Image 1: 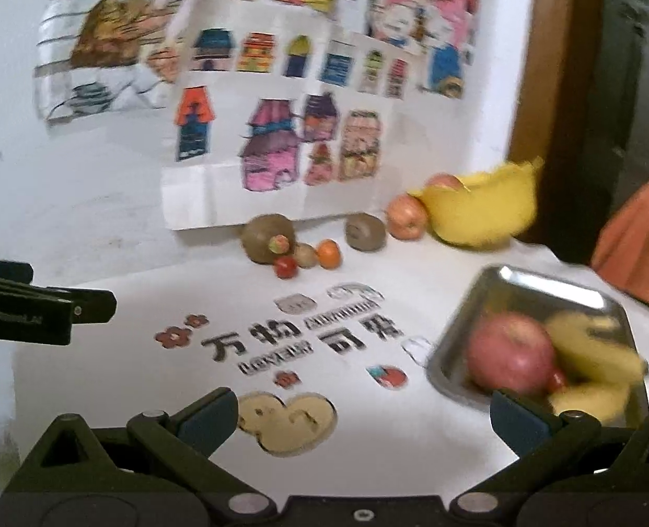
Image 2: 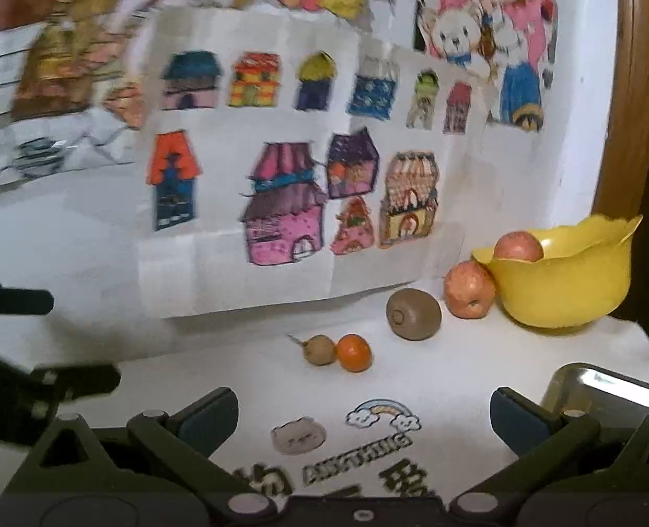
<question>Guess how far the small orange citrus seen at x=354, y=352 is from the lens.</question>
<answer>13.1 in.</answer>
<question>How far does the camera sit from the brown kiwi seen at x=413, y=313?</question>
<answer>15.0 in.</answer>
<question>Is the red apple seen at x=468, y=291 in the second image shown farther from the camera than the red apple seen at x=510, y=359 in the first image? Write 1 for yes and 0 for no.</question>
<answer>1</answer>
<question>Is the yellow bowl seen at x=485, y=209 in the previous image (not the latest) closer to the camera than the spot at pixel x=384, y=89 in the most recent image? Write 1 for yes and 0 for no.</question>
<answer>0</answer>
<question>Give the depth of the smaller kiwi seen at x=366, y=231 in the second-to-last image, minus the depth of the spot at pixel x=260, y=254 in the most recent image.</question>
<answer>6.2 in.</answer>
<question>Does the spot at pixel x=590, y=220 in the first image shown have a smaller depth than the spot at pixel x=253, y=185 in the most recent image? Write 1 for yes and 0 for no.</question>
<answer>0</answer>
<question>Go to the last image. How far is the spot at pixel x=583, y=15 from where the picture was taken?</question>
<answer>16.6 in.</answer>
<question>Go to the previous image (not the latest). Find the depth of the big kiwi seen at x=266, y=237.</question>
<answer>17.2 in.</answer>
